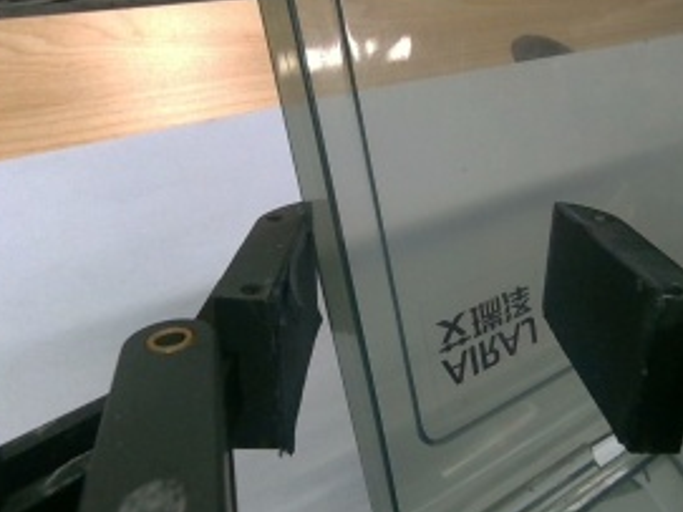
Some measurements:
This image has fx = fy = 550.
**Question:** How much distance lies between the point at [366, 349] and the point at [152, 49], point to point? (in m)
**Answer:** 0.199 m

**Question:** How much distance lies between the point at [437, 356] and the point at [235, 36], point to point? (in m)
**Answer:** 0.207 m

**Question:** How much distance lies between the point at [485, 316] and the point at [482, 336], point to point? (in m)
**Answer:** 0.005 m

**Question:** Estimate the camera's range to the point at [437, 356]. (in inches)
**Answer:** 4.7 in

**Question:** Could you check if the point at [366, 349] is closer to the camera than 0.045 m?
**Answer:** no

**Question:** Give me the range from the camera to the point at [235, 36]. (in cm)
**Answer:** 26.5 cm

